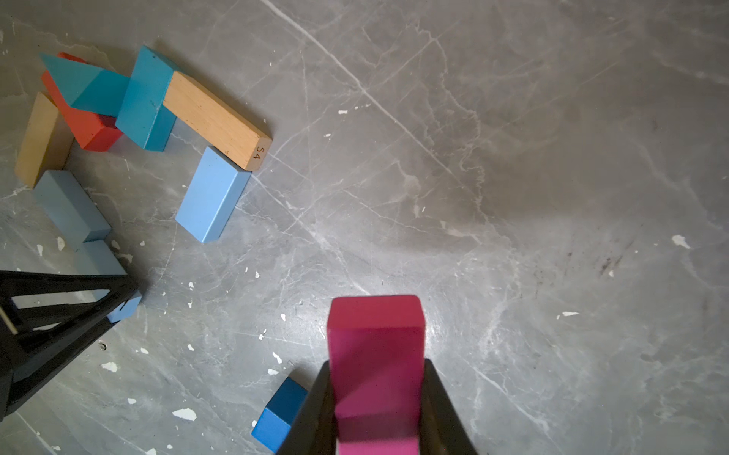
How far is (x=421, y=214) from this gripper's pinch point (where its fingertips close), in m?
0.100

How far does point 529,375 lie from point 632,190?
121mm

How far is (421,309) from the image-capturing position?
0.078 m

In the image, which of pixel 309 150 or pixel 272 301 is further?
pixel 272 301

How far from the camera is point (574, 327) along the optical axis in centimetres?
15.9

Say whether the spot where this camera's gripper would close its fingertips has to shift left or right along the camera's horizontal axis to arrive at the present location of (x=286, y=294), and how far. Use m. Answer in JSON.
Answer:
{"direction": "left", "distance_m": 0.062}

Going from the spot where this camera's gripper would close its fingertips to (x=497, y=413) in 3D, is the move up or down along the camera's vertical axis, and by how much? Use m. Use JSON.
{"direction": "down", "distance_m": 0.070}

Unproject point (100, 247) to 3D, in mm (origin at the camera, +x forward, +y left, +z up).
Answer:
(219, 228, -16)

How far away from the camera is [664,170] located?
0.139 meters

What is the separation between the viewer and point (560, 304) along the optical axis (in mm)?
159

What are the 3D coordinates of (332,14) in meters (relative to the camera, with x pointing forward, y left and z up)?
(0.162, 0.022, 0.126)

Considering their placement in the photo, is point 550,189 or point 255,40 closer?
point 550,189

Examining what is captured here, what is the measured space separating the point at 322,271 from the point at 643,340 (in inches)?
8.03

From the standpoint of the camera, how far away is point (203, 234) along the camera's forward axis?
7.44 inches

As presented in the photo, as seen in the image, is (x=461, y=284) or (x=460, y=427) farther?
(x=461, y=284)

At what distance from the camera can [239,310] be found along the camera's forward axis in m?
0.209

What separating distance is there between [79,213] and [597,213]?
37.9cm

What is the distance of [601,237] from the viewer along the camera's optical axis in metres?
0.149

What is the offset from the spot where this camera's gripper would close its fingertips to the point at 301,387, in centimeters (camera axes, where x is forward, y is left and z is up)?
(11.2, 5.3, -7.1)

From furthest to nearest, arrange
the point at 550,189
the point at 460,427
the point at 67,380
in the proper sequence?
the point at 67,380 > the point at 550,189 > the point at 460,427

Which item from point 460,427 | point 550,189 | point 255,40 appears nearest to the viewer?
point 460,427

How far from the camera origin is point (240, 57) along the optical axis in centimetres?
17.8

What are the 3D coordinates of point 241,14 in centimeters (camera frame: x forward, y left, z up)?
(17.4, 8.5, 13.5)

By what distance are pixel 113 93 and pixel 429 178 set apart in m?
0.232

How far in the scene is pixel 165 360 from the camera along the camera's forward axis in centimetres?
23.4

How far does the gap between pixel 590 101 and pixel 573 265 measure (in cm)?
8.8

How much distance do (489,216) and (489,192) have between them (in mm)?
14
